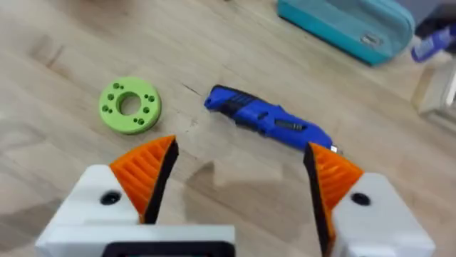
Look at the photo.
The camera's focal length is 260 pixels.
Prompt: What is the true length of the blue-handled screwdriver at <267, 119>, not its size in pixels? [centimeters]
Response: It comes to about 20.6 centimeters.

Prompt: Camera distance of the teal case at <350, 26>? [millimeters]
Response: 437 millimeters.

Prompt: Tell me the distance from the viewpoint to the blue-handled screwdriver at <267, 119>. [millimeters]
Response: Its depth is about 388 millimeters.

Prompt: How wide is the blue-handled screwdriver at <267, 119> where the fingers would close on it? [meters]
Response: Around 0.051 meters, I'd say.

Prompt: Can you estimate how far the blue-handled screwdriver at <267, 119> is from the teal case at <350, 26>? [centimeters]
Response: roughly 22.0 centimeters

